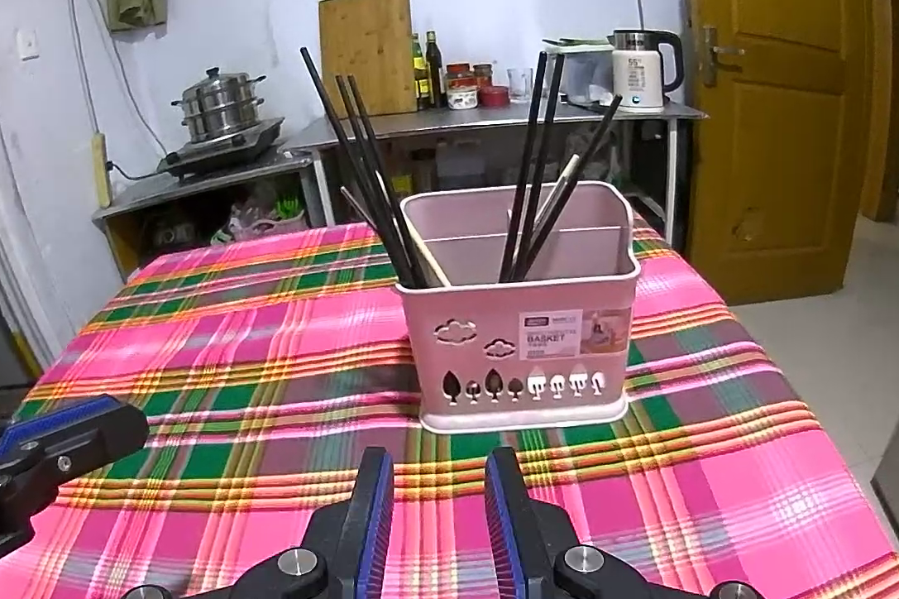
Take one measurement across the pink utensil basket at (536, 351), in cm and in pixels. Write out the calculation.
Real size ≈ 13.9 cm
Opposite edges: (405, 315), (634, 300)
Size in pixels = √((634 − 405)² + (315 − 300)²) = 229 px
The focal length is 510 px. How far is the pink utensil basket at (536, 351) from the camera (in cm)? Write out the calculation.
Depth = focal length × real size ÷ size in pixels = 510 × 13.9 ÷ 229 = 31.0 cm
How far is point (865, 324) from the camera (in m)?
1.448
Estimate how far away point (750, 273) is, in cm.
158.1
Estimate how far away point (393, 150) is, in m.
1.600
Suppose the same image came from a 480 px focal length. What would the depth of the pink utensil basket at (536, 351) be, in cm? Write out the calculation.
Depth = focal length × real size ÷ size in pixels = 480 × 13.9 ÷ 229 = 29.1 cm
